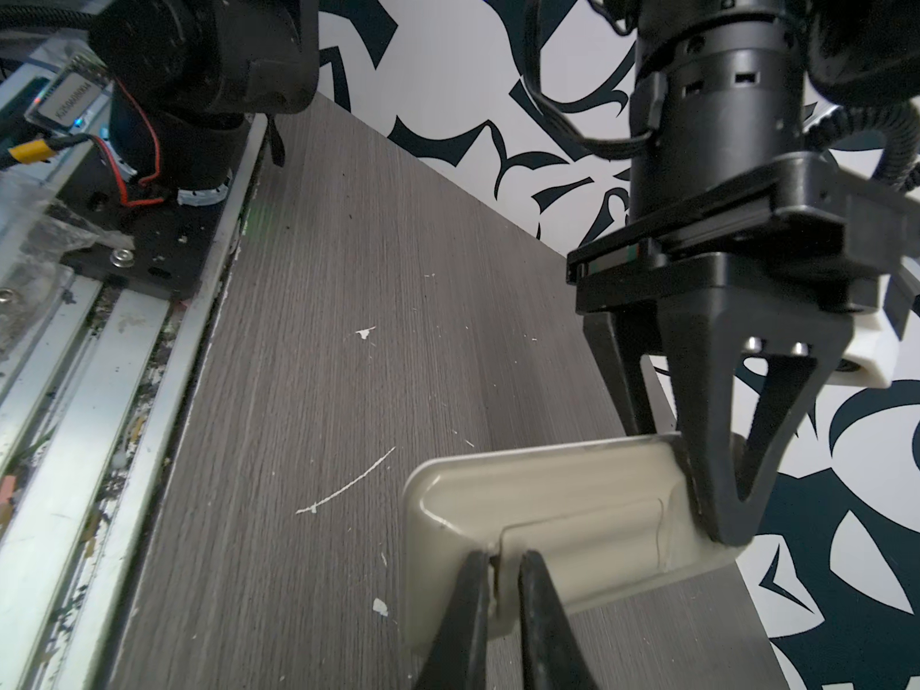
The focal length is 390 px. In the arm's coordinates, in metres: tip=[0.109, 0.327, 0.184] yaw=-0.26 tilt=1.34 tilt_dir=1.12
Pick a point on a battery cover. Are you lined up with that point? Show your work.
Battery cover: at (583, 532)
Where the gripper would land if it went straight down: (503, 569)
Gap right in the image ≈ 0.015 m
Gap up in the image ≈ 0.008 m
Image right, in the arm's axes = (cos(yaw), sin(yaw)) = (cos(-0.26), sin(-0.26)) = (0.966, -0.257)
Image up, in the arm's axes = (-sin(yaw), cos(yaw)) = (0.257, 0.966)
Move = gap right × image right + gap up × image up = 0.015 × (0.966, -0.257) + 0.008 × (0.257, 0.966) = (0.017, 0.004) m
New position = tip + move = (0.109, 0.327) + (0.017, 0.004) = (0.126, 0.331) m
Distance to move = √(0.017² + 0.004²) = 0.017 m
Lined up (within 0.02 m)? 0.017 < 0.02, so yes
